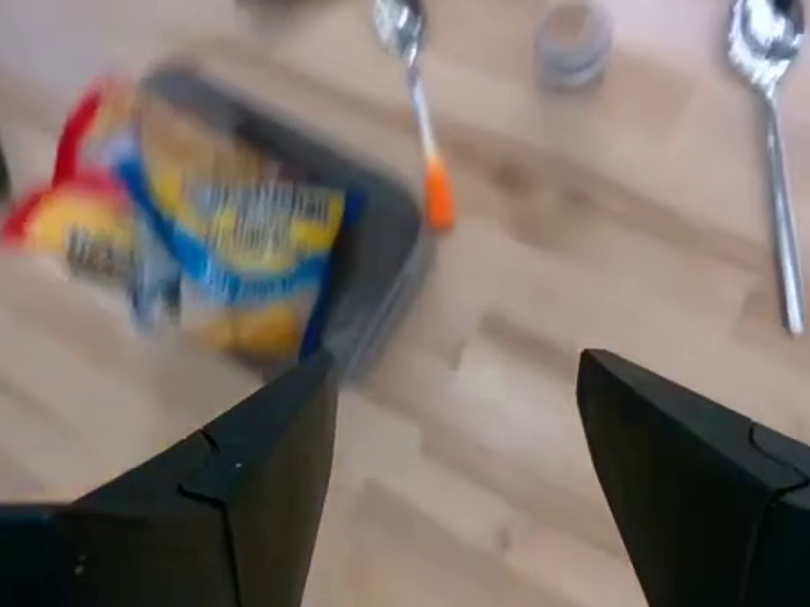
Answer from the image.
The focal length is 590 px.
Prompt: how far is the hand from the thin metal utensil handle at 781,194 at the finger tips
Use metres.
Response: 0.302m.

